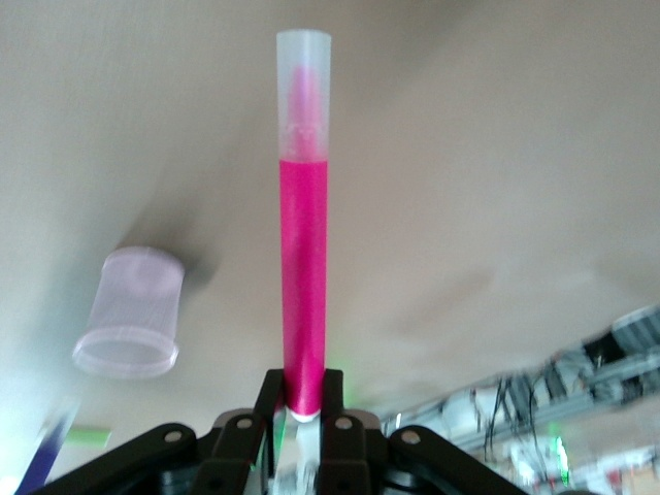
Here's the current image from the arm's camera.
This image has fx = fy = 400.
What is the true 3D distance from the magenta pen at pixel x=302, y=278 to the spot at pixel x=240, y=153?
About 23.8 centimetres apart.
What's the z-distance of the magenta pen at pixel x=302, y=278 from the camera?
I'd estimate 11.9 centimetres.
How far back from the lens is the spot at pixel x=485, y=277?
52.7 centimetres, roughly.
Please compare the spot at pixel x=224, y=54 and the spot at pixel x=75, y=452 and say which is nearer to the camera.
Looks like the spot at pixel x=224, y=54.
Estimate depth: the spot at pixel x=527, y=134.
About 34.6 centimetres.
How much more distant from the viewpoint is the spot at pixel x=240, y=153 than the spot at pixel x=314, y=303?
Looks like 20.7 centimetres.
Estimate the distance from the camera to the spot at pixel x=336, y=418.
Roughly 12.0 centimetres from the viewpoint.
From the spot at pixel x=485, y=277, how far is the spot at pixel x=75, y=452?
Around 101.4 centimetres, point to point.
